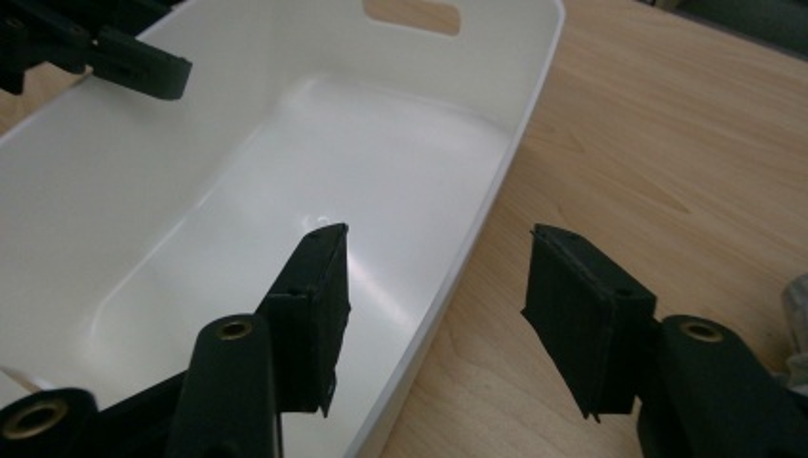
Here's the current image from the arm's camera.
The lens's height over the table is 21.0 cm.
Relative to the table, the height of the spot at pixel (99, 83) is 9.1 cm.
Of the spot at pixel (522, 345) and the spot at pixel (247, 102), the spot at pixel (247, 102) is higher.
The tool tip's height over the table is 11.2 cm.
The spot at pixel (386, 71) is 2.1 cm above the table.
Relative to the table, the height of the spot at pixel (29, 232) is 5.9 cm.
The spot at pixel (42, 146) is 8.7 cm above the table.
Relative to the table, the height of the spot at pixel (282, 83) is 1.6 cm.
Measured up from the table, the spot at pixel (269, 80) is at 2.4 cm.
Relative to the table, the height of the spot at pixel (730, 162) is 0.0 cm.
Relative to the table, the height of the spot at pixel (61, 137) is 8.6 cm.
